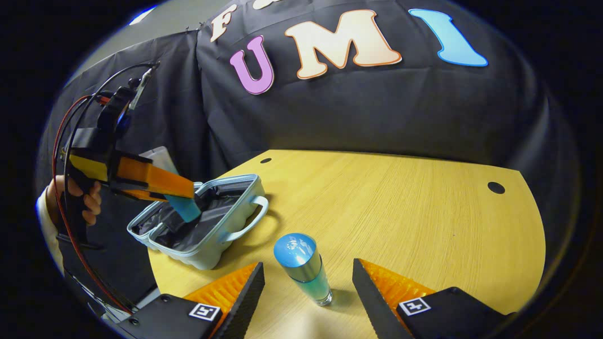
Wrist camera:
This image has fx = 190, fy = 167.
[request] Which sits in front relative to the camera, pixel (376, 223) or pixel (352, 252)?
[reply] pixel (352, 252)
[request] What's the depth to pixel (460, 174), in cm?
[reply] 35.1 centimetres
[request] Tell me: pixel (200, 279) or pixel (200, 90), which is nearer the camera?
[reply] pixel (200, 279)
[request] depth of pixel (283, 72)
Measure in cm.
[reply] 63.5 centimetres
